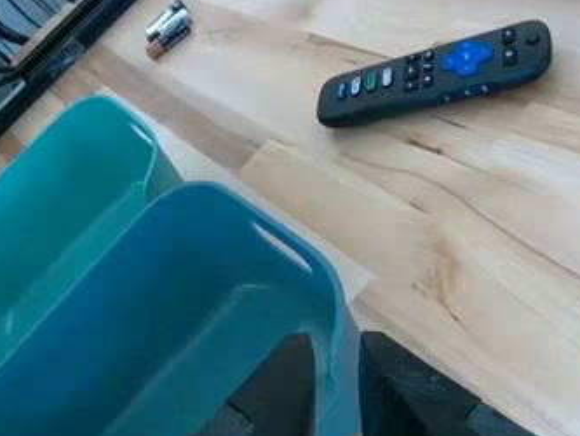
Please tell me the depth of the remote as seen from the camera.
Around 31.4 centimetres
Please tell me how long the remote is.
Around 13.8 centimetres
